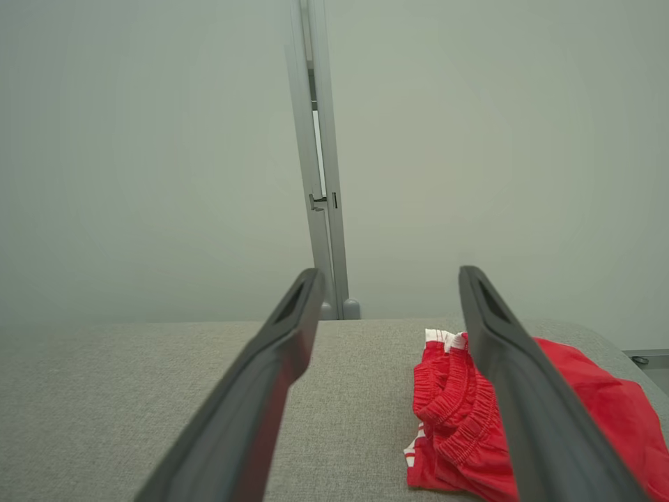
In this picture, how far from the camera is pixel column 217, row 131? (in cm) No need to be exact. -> 67 cm
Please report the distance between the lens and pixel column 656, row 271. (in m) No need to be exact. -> 0.65 m
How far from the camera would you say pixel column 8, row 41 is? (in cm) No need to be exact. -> 66 cm
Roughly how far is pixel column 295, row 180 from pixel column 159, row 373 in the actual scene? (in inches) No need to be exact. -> 16 in
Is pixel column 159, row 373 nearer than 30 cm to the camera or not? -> nope
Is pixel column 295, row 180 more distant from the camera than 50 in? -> nope
